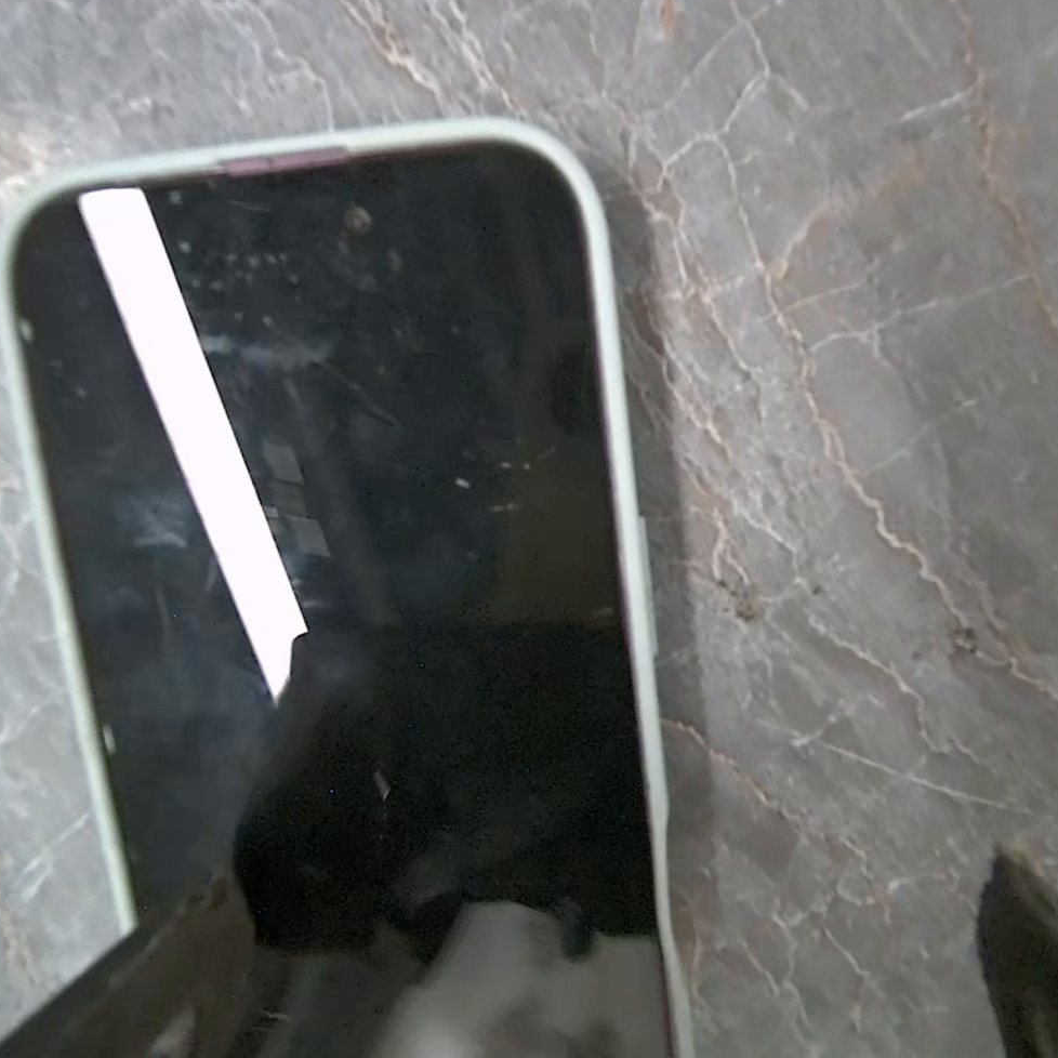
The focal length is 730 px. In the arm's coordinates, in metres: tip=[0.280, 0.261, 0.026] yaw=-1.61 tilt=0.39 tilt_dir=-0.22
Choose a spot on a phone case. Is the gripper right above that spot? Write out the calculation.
Phone case: at (622, 503)
Going straight down, the gripper lands at: (594, 864)
Gap right in the picture ≈ 0.004 m
Gap up in the picture ≈ 0.049 m
Picture right, in the arm's axes = (cos(yaw), sin(yaw)) = (cos(-1.61), sin(-1.61)) = (-0.039, -0.999)
Picture up, in the arm's axes = (-sin(yaw), cos(yaw)) = (0.999, -0.039)
Move = gap right × picture right + gap up × picture up = 0.004 × (-0.039, -0.999) + 0.049 × (0.999, -0.039) = (0.049, -0.006) m
Target = tip + move = (0.280, 0.261) + (0.049, -0.006) = (0.329, 0.255) m
Length of the move = √(0.049² + (-0.006)²) = 0.049 m
Lined up (within 0.02 m)? 0.049 ≥ 0.02, so no
